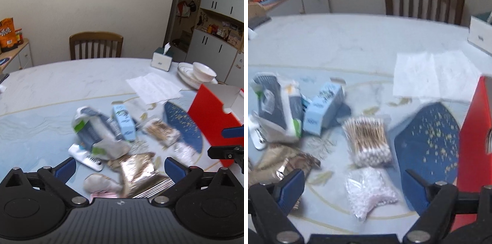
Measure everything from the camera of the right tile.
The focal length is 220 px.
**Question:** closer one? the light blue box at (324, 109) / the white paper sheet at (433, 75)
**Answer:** Looks like the light blue box.

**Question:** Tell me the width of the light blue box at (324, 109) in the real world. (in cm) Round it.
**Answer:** I'd say 4 cm.

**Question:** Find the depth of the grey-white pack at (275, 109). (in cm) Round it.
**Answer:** Maybe 28 cm.

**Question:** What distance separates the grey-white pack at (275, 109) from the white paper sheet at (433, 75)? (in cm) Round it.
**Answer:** Around 28 cm.

